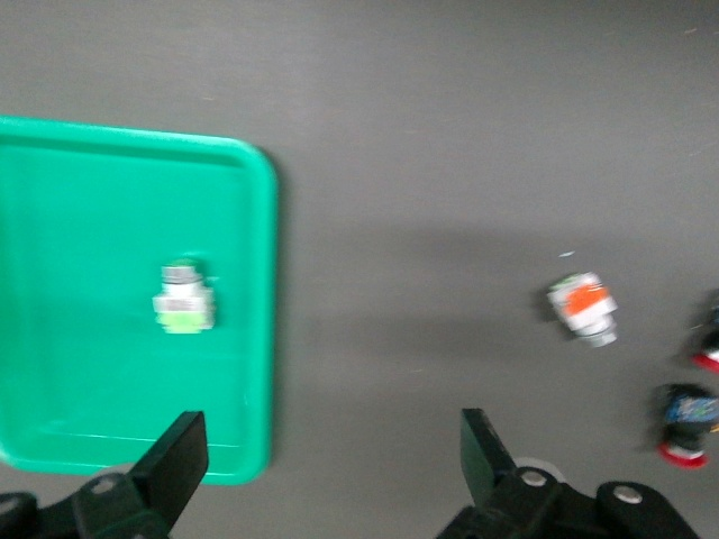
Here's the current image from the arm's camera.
**Question:** tcp to the green tray at (101, 371) along the approach axis, how far
(in cm)
**Answer:** 25.3 centimetres

**Question:** On which side, left or right, of the fingers is the green tray at (101, 371)?
**Answer:** Left

